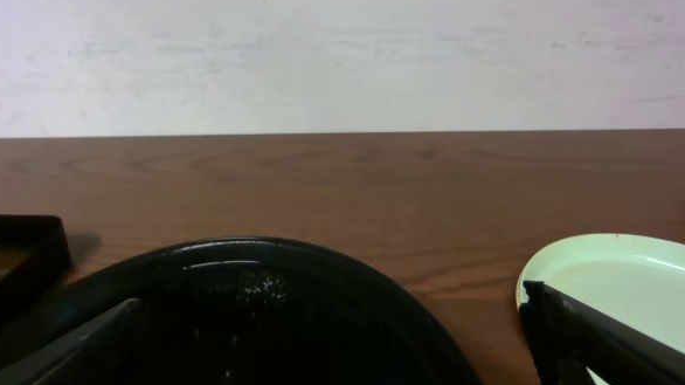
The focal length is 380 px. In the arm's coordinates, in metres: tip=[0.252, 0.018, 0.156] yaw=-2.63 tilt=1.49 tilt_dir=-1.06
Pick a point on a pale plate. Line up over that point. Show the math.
Pale plate: at (629, 274)
Going straight down, the gripper lands: below the picture
Error right in the picture ≈ 0.246 m
Error up in the picture ≈ 0.174 m
Picture right, in the arm's axes = (cos(yaw), sin(yaw)) = (cos(-2.63), sin(-2.63)) = (-0.872, -0.490)
Picture up, in the arm's axes = (-sin(yaw), cos(yaw)) = (0.490, -0.872)
Move = error right · picture right + error up · picture up = 0.246 · (-0.872, -0.490) + 0.174 · (0.490, -0.872) = (-0.129, -0.272) m
Goal = tip + move = (0.252, 0.018) + (-0.129, -0.272) = (0.123, -0.254) m
Distance to move = √((-0.129)² + (-0.272)²) = 0.301 m
Lined up before the move (within 0.02 m)? 0.301 ≥ 0.02, so no
